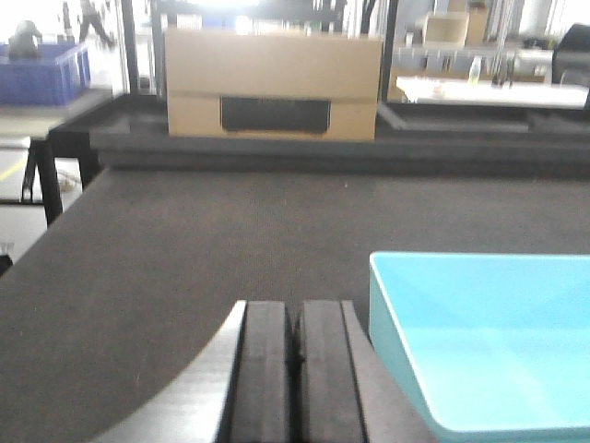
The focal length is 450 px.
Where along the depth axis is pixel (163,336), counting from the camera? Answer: 52.7 cm
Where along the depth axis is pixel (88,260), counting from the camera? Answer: 67.0 cm
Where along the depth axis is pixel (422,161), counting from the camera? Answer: 103.5 cm
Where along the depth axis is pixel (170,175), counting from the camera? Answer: 98.1 cm
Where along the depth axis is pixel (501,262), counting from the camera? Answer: 53.2 cm
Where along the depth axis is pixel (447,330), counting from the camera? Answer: 55.3 cm
